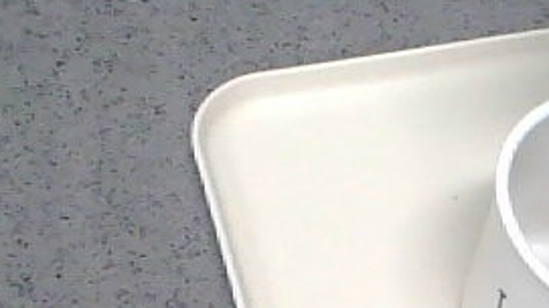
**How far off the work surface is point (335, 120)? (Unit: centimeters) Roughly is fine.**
Around 0 centimetres.

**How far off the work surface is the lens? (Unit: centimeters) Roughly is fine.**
Around 32 centimetres.

